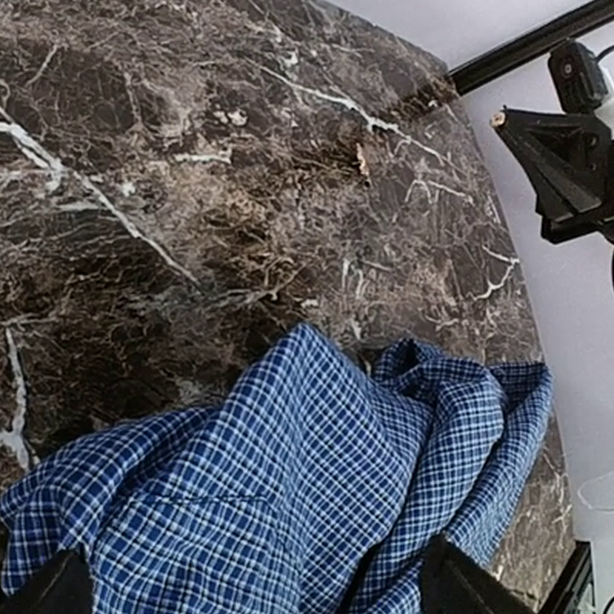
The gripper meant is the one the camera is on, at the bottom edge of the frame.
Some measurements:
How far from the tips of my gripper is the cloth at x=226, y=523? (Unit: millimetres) Approx. 95 mm
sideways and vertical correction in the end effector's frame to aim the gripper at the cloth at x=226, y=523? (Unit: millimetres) Left by 6 mm, down by 62 mm
